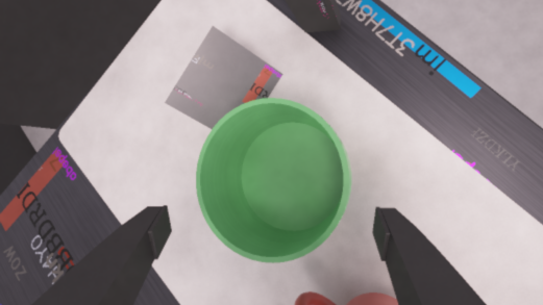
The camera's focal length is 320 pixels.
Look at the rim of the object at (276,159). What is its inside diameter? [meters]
Approx. 0.106 m

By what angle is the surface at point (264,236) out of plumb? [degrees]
Approx. 8°

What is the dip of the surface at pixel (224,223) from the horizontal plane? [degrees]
Approx. 87°

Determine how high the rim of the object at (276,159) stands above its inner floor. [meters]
Approx. 0.057 m

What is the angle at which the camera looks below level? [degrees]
Approx. 70°

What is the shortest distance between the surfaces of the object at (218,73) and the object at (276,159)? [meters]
Approx. 0.012 m

